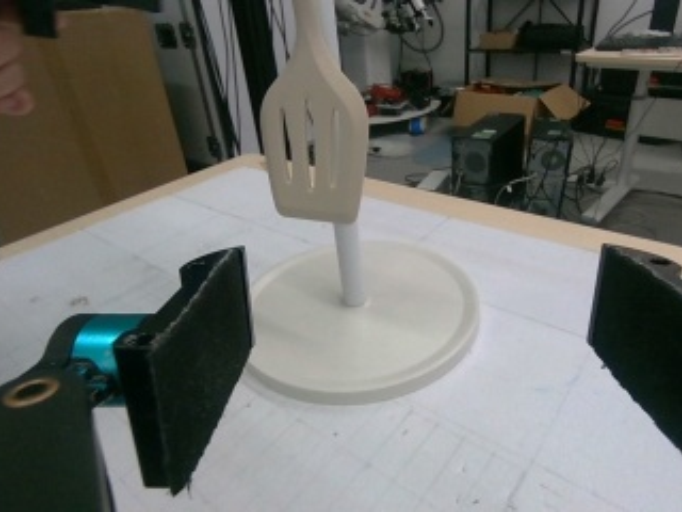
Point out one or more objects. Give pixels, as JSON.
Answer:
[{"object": "spatula", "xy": [314, 133]}]

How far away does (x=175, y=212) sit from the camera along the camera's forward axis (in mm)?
643

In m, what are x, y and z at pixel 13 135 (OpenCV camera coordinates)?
(-1.076, -0.398, 1.595)

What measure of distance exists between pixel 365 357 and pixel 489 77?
3.497 meters

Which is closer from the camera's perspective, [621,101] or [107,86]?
[107,86]

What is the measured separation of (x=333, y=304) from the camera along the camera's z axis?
1.317 ft

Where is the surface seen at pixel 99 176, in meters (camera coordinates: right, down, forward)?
(-0.926, -0.307, 1.840)

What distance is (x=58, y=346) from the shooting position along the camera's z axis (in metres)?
0.075

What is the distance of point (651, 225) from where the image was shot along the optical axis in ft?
5.596

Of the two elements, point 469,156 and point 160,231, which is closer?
point 160,231

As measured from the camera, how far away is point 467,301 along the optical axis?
38.0 centimetres

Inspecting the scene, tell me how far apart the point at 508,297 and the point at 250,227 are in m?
0.323

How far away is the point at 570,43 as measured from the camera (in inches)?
106.77

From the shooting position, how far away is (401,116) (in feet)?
9.924

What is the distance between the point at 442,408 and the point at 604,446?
0.323 ft

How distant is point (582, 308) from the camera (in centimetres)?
37.2

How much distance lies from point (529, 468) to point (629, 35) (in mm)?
1667

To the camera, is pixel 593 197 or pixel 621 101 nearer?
pixel 593 197
